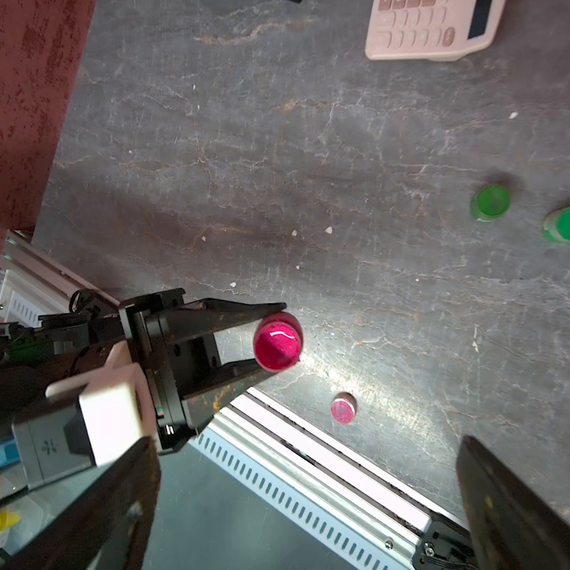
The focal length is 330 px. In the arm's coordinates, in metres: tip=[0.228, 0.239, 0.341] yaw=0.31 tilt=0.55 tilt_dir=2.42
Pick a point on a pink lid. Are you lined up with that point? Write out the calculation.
Pink lid: at (343, 408)
Going straight down, the gripper lands at: (391, 319)
Error right in the picture ≈ -0.060 m
Error up in the picture ≈ -0.109 m
Picture right, in the arm's axes = (cos(yaw), sin(yaw)) = (cos(0.31), sin(0.31)) = (0.952, 0.305)
Picture up, in the arm's axes = (-sin(yaw), cos(yaw)) = (-0.305, 0.952)
Move = error right · picture right + error up · picture up = -0.060 · (0.952, 0.305) + (-0.109) · (-0.305, 0.952) = (-0.024, -0.122) m
Target = tip + move = (0.228, 0.239) + (-0.024, -0.122) = (0.204, 0.117) m
Length of the move = √((-0.024)² + (-0.122)²) = 0.124 m
Lined up (within 0.02 m)? 0.124 ≥ 0.02, so no
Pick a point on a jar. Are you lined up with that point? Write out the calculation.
Jar: at (278, 342)
Going straight down, the gripper lands at: (391, 319)
Error right in the picture ≈ -0.053 m
Error up in the picture ≈ 0.012 m (measured in the arm's xy plane; from this camera angle, the point appears below the landing spot)
Picture right, in the arm's axes = (cos(yaw), sin(yaw)) = (cos(0.31), sin(0.31)) = (0.952, 0.305)
Picture up, in the arm's axes = (-sin(yaw), cos(yaw)) = (-0.305, 0.952)
Move = error right · picture right + error up · picture up = -0.053 · (0.952, 0.305) + 0.012 · (-0.305, 0.952) = (-0.054, -0.005) m
Target = tip + move = (0.228, 0.239) + (-0.054, -0.005) = (0.174, 0.234) m
Length of the move = √((-0.054)² + (-0.005)²) = 0.054 m
Lined up (within 0.02 m)? 0.054 ≥ 0.02, so no
